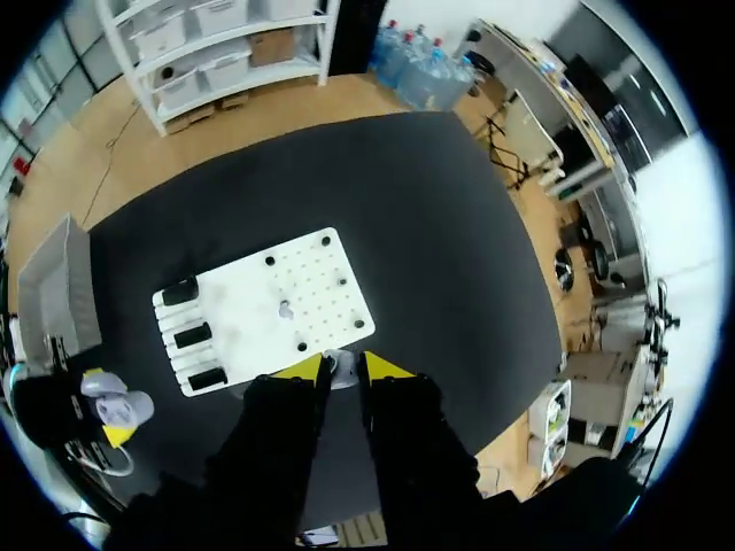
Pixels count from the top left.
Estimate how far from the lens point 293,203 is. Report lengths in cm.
34.3 cm.
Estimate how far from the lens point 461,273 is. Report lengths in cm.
36.8 cm.
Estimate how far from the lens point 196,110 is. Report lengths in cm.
109.2 cm.
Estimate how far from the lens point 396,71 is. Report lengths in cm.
125.3 cm.
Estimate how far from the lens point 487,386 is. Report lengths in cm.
33.9 cm.
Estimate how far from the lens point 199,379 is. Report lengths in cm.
24.4 cm.
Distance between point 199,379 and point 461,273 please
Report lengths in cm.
41.6 cm.
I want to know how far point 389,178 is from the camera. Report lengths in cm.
37.9 cm.
